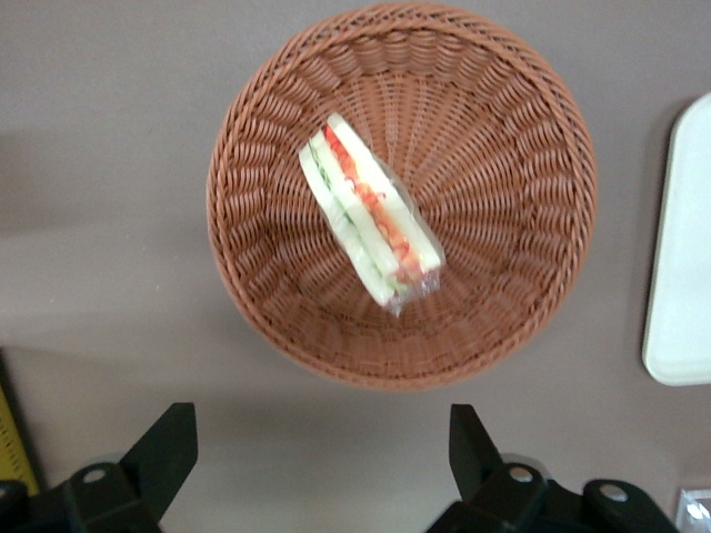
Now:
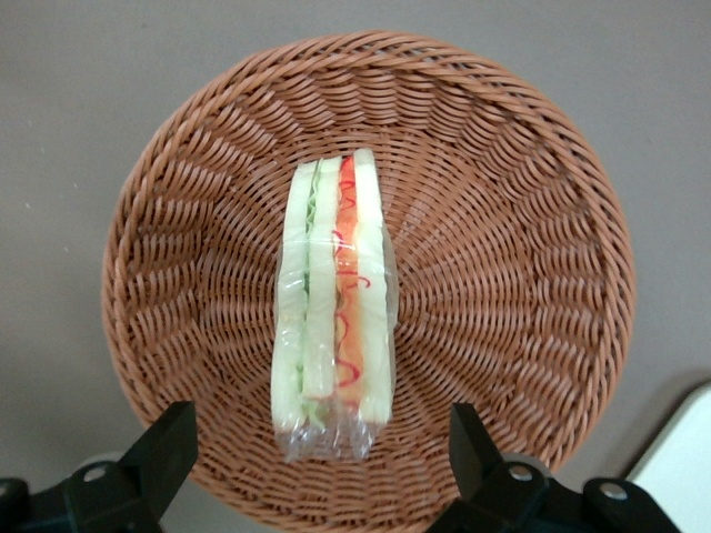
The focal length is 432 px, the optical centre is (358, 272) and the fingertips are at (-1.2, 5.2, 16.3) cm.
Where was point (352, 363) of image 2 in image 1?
[400, 244]
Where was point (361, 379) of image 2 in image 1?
[410, 248]
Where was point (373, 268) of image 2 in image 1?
[381, 183]
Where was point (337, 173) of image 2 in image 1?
[325, 142]
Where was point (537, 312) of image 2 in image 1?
[525, 188]
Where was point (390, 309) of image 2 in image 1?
[406, 201]
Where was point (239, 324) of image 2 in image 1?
[327, 278]
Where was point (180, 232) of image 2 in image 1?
[255, 243]
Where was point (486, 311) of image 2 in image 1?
[489, 196]
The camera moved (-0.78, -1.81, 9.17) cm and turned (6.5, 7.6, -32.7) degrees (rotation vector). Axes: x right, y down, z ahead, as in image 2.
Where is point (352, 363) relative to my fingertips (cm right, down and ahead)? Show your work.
Same point in image 1: (400, 244)
Lens distortion: small
Without the rotation = (400, 244) rotated by (-6.5, -7.6, 32.7) degrees = (340, 302)
Shift in y = 302 − 363 = -61 px
Pixels from centre = 302 − 272 = 30 px
Depth = (focal length × move down − pixels from centre × move ahead) ÷ shift = (432 × (-1.81) − 30 × 9.17) ÷ (-61) = (-781.92 − 275.1) ÷ (-61) = -1057.02 ÷ (-61) = 17.3 cm
Right of the camera = (x − centre x) × depth ÷ focal length = (352 − 358) × 17.3 ÷ 432 = -0.2 cm
Down from the camera = (y − centre y) × depth ÷ focal length = (363 − 272) × 17.3 ÷ 432 = 3.6 cm
Offset = (right, down, depth) − fingertips = (-0.2, 3.6, 17.3) − (-1.2, 5.2, 16.3) = (1.0, -1.6, 1.0) cm
Between the fingers? maybe
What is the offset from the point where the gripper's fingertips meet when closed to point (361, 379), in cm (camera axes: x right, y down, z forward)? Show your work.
Same point in image 1: (410, 248)
Lens distortion: small
Without the rotation = (410, 248) rotated by (-6.5, -7.6, 32.7) degrees = (347, 310)
Shift in y = 310 − 379 = -69 px
Pixels from centre = 310 − 272 = 38 px
Depth = (focal length × move down − pixels from centre × move ahead) ÷ shift = (432 × (-1.81) − 38 × 9.17) ÷ (-69) = (-781.92 − 348.46) ÷ (-69) = -1130.38 ÷ (-69) = 16.4 cm
Right of the camera = (x − centre x) × depth ÷ focal length = (361 − 358) × 16.4 ÷ 432 = 0.1 cm
Down from the camera = (y − centre y) × depth ÷ focal length = (379 − 272) × 16.4 ÷ 432 = 4.1 cm
Offset = (right, down, depth) − fingertips = (0.1, 4.1, 16.4) − (-1.2, 5.2, 16.3) = (1.3, -1.1, 0.1) cm
Between the fingers? maybe
